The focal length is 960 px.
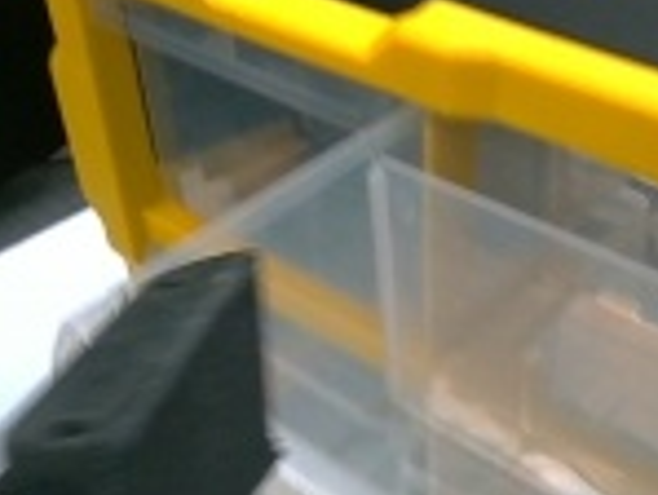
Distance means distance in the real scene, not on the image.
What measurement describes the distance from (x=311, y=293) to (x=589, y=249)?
0.204ft

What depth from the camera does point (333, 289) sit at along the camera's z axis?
0.688 ft

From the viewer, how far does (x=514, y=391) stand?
0.213 meters

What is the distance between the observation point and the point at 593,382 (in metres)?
0.193

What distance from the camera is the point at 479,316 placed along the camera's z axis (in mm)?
204

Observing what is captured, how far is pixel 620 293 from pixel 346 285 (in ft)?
0.207

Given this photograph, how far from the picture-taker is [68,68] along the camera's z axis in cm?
30.5

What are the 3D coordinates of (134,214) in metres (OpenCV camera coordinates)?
(-0.061, -0.011, 0.331)

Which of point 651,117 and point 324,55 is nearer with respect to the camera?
point 651,117

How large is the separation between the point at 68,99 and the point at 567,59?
183 millimetres

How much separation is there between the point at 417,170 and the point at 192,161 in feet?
0.381

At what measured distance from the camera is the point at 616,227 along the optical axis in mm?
195

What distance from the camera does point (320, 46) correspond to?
0.217m

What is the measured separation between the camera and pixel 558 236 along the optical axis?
0.175 m

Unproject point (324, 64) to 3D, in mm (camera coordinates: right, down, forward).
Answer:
(0, -41, 218)

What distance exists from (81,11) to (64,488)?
0.768ft

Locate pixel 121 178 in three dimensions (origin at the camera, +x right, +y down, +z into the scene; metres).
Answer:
(-0.064, -0.022, 0.322)

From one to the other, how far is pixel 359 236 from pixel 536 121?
0.151 feet

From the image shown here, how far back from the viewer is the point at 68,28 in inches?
11.54

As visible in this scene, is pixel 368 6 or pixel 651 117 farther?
pixel 368 6
